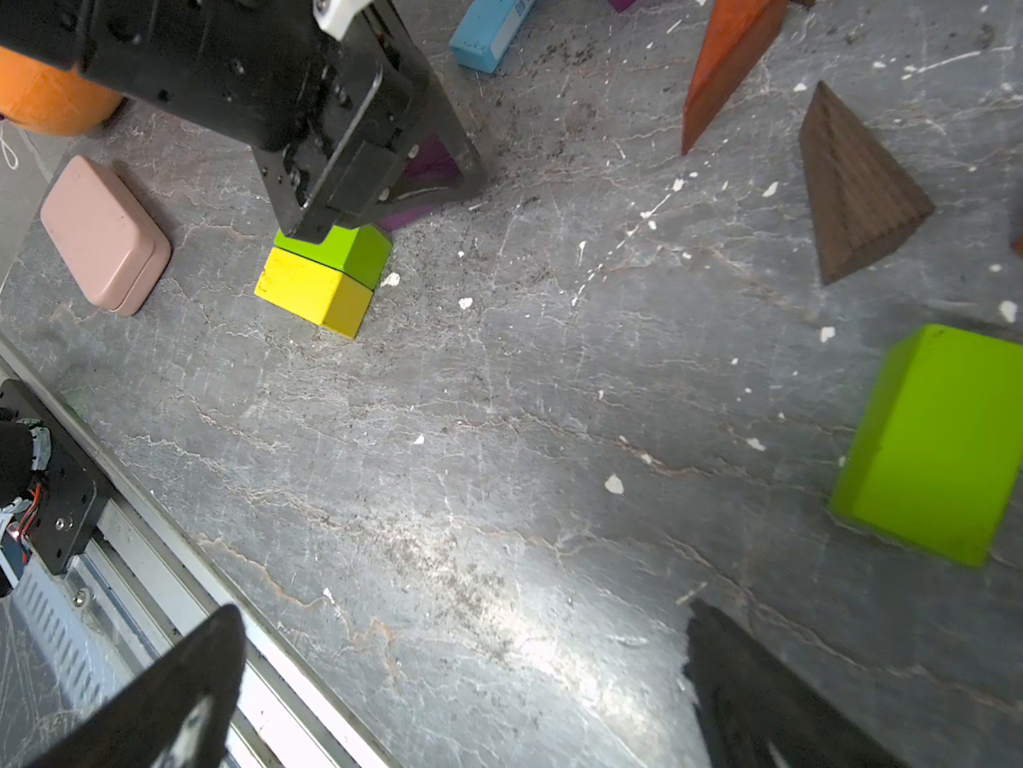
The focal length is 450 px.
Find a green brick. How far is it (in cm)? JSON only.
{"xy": [964, 387], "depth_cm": 13.1}
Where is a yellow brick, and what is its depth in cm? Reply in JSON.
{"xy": [301, 284], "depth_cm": 24.9}
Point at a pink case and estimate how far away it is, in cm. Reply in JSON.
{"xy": [110, 243], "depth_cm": 34.2}
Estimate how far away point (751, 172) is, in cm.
19.5
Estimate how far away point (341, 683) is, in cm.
22.4
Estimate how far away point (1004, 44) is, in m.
0.169
